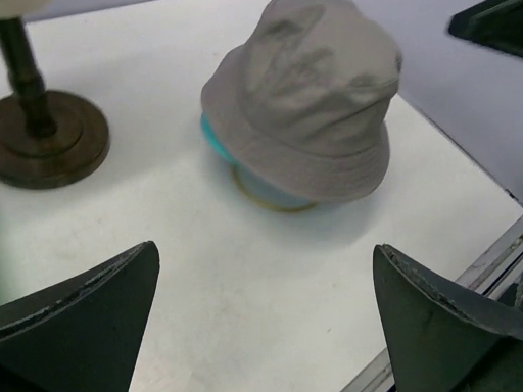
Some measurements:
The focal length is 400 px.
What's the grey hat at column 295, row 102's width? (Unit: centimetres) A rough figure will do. About 21 cm across.
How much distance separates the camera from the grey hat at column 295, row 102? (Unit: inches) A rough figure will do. 15 in.
